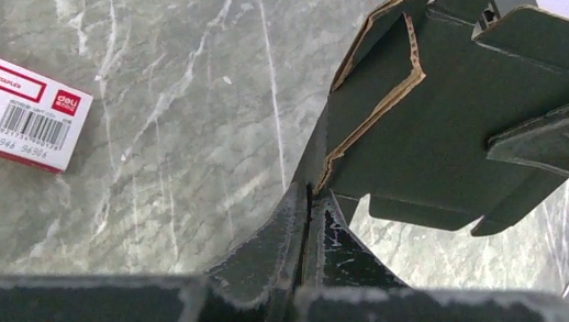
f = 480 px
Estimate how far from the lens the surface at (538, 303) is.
Close to 3.2cm.

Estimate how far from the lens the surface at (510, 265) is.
Close to 45.0cm.

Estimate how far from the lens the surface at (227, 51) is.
Close to 29.9cm.

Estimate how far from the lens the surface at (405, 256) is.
Close to 36.5cm.

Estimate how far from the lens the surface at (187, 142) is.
Close to 27.5cm.

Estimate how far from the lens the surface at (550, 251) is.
Close to 50.3cm.

